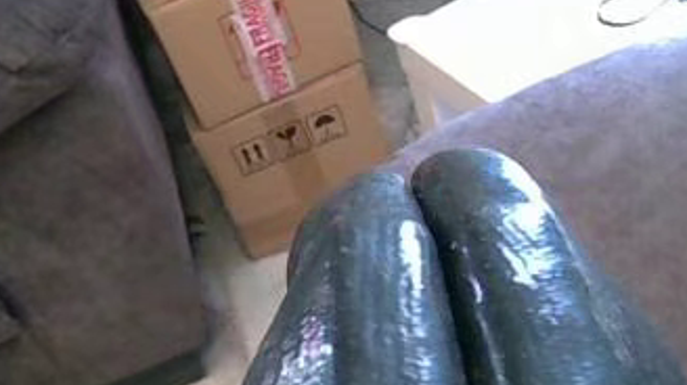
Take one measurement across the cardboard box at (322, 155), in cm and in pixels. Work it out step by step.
Actual size ~ 22.5 cm
Endpoints: (221, 190), (381, 136)
Apparent size = sqrt((381 - 221)**2 + (190 - 136)**2) = 169 px
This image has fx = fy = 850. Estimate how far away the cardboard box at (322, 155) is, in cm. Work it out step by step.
Depth = focal length * actual size / apparent size = 850 * 22.5 / 169 = 113.2 cm
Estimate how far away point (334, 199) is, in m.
0.081
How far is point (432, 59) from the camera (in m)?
0.859
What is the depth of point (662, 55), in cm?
42.0
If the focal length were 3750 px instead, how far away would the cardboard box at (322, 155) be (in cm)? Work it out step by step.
Depth = focal length * actual size / apparent size = 3750 * 22.5 / 169 = 499.3 cm
